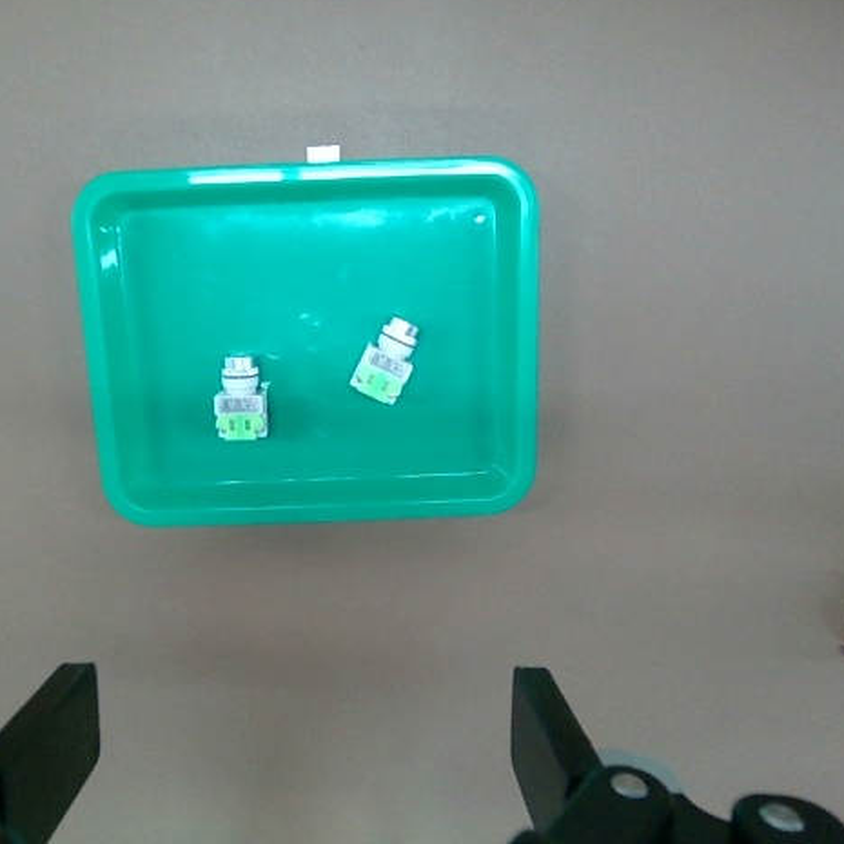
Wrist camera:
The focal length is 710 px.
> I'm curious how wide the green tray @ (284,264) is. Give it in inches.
Around 13.0 in across.
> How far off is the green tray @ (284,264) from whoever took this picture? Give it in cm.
53.1 cm or so.
